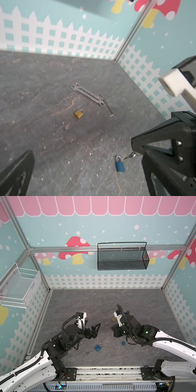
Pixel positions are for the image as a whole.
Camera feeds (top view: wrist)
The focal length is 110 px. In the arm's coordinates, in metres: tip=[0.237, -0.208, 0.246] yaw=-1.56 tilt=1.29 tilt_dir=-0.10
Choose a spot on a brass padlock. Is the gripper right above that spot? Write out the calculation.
Brass padlock: at (79, 114)
Spot straight below the gripper: (47, 194)
Gap right in the image: about 0.057 m
Gap up in the image: about 0.211 m
Image right, in the arm's axes = (cos(yaw), sin(yaw)) = (cos(-1.56), sin(-1.56)) = (0.011, -1.000)
Image up, in the arm's axes = (-sin(yaw), cos(yaw)) = (1.000, 0.011)
Move = gap right * image right + gap up * image up = 0.057 * (0.011, -1.000) + 0.211 * (1.000, 0.011) = (0.212, -0.055) m
Target = tip + move = (0.237, -0.208) + (0.212, -0.055) = (0.449, -0.263) m
Distance to move = sqrt(0.212^2 + (-0.055)^2) = 0.219 m
Lined up (within 0.02 m)? 0.219 >= 0.02, so no
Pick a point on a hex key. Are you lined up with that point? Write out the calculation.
Hex key: at (108, 107)
Spot straight below the gripper: (47, 194)
Gap right in the image: about 0.198 m
Gap up in the image: about 0.286 m
Image right, in the arm's axes = (cos(yaw), sin(yaw)) = (cos(-1.56), sin(-1.56)) = (0.011, -1.000)
Image up, in the arm's axes = (-sin(yaw), cos(yaw)) = (1.000, 0.011)
Move = gap right * image right + gap up * image up = 0.198 * (0.011, -1.000) + 0.286 * (1.000, 0.011) = (0.288, -0.195) m
Target = tip + move = (0.237, -0.208) + (0.288, -0.195) = (0.525, -0.403) m
Distance to move = sqrt(0.288^2 + (-0.195)^2) = 0.348 m
Lined up (within 0.02 m)? 0.348 >= 0.02, so no
